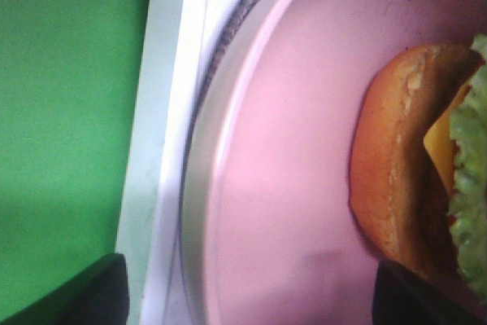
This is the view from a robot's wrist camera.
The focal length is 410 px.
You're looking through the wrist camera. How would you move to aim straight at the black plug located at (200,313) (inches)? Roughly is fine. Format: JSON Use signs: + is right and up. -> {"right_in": null, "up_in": null}
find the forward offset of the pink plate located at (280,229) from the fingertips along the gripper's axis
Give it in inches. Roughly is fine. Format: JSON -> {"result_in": 1}
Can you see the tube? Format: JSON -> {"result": false}
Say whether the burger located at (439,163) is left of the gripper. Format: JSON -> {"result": false}
